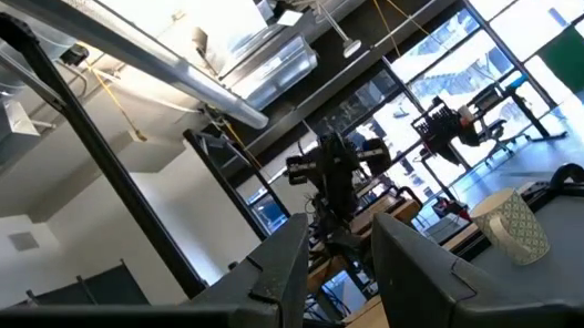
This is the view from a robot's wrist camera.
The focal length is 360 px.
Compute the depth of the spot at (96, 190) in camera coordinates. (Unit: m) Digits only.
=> 3.67
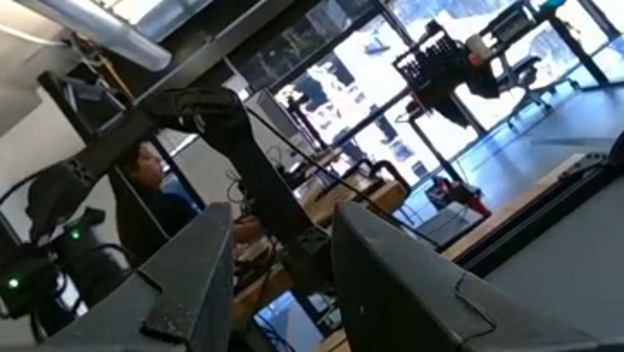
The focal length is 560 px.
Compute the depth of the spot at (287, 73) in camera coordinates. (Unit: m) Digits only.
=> 4.34
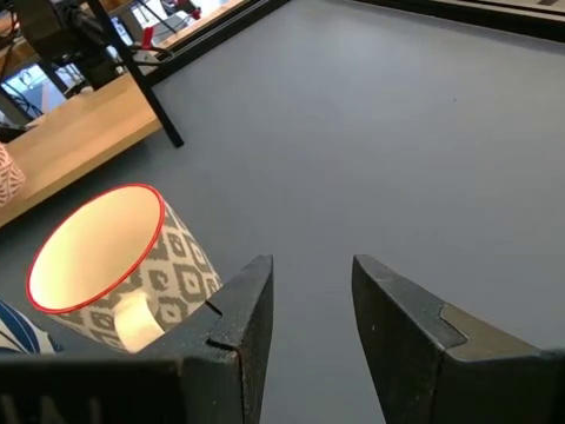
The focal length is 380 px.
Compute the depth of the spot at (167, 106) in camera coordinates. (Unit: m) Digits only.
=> 0.53
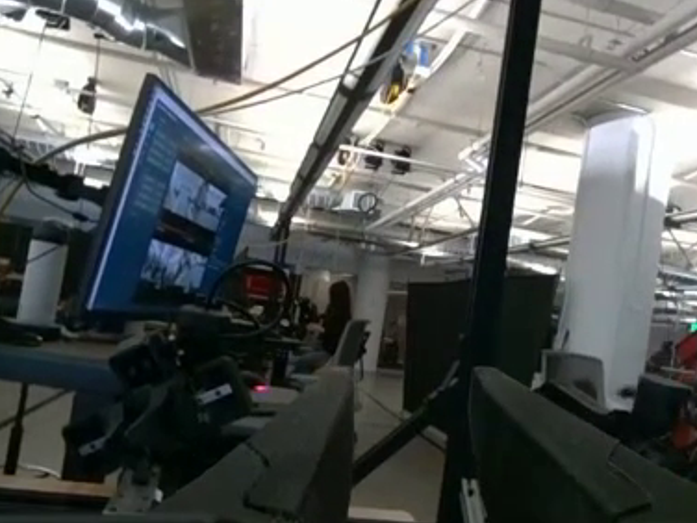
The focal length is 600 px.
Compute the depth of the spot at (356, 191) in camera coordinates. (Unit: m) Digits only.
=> 5.79
